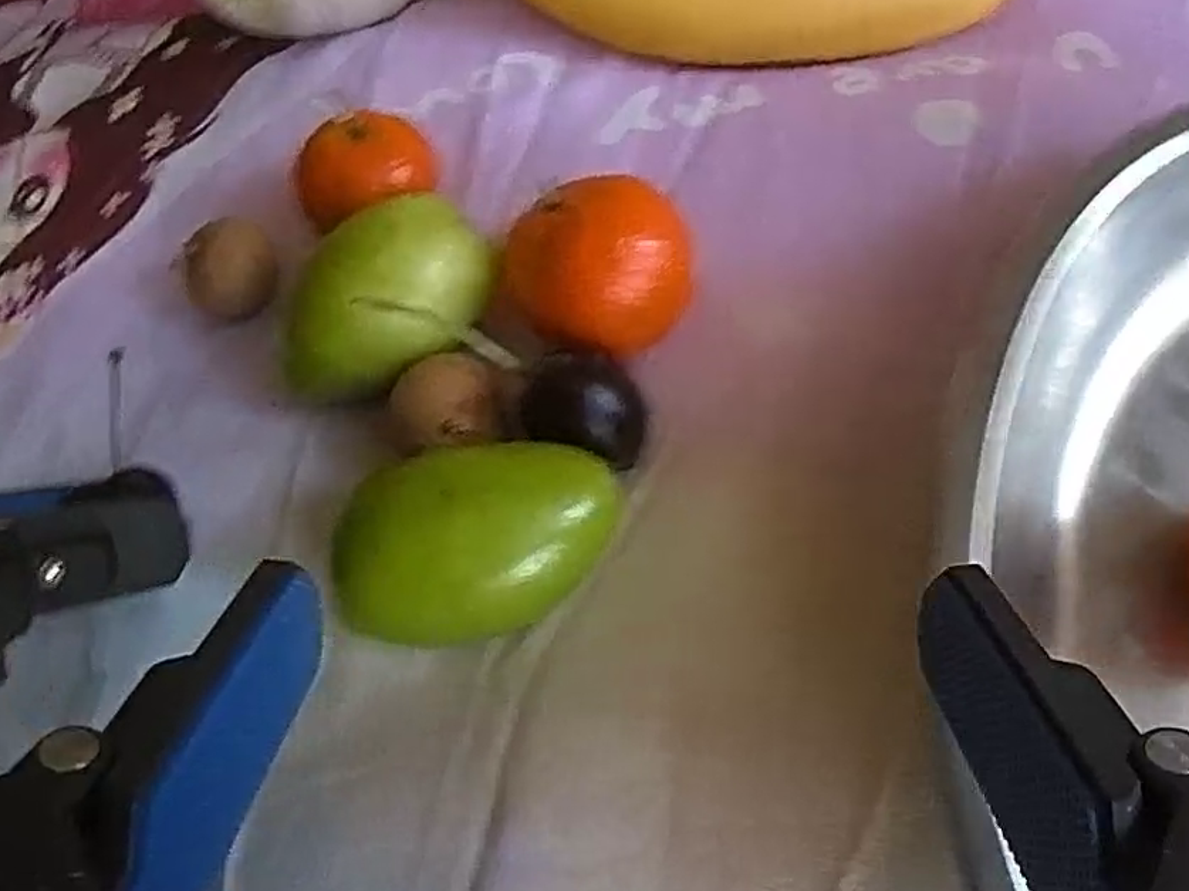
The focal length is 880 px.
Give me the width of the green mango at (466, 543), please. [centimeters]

The estimated width of the green mango at (466, 543) is 3.5 centimeters.

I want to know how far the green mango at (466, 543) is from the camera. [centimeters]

The estimated depth of the green mango at (466, 543) from the camera is 14.7 centimeters.

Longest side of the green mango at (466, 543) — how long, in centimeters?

The longest measurement of the green mango at (466, 543) is around 5.1 centimeters.

